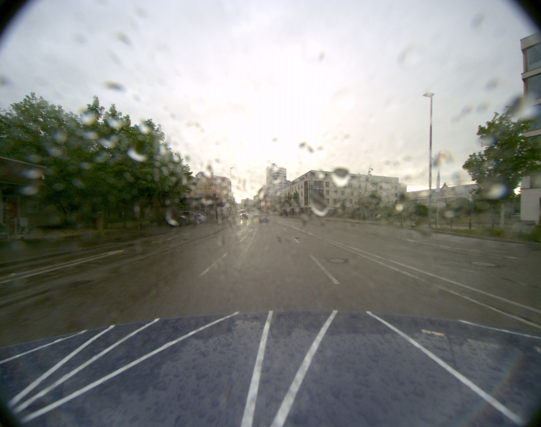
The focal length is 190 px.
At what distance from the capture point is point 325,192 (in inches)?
2701

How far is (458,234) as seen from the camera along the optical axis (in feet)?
38.2

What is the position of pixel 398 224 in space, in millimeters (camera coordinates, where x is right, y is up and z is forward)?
(12453, -912, 18593)

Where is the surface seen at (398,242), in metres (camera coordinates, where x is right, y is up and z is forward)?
(6.78, -1.43, 10.14)

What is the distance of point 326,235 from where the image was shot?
43.8ft

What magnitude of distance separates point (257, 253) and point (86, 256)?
288 inches

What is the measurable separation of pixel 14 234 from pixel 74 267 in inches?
388

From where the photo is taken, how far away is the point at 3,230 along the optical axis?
30.7 ft

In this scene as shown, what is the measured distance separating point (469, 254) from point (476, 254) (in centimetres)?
23

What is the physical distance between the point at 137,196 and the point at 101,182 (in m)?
8.07

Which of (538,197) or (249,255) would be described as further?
(538,197)

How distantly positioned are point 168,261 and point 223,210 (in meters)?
44.7

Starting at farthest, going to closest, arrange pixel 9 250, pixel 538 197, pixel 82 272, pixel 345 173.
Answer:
pixel 345 173, pixel 538 197, pixel 9 250, pixel 82 272

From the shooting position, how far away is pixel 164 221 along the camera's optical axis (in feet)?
73.9

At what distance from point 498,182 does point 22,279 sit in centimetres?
1938

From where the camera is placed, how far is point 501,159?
936 centimetres

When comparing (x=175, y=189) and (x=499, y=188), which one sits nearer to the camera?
(x=499, y=188)

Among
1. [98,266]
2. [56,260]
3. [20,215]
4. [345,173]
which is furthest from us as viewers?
[345,173]

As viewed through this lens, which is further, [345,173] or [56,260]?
[345,173]

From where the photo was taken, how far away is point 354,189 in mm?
73526

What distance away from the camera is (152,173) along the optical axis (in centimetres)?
1760

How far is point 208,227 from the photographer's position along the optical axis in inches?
882

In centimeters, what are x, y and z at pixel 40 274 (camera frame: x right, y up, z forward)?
(-691, -175, 568)
